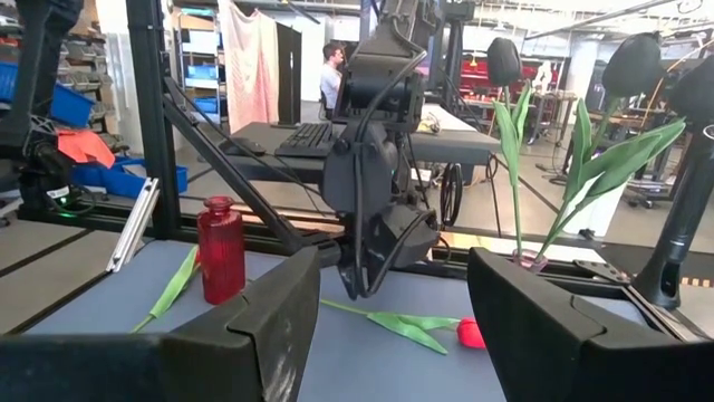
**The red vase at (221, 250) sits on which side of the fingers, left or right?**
Left, that's it.

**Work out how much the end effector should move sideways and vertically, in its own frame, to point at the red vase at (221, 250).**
Shift 18.1 centimetres left and 15.0 centimetres down.

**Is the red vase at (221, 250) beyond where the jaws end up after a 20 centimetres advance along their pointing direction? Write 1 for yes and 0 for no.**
1

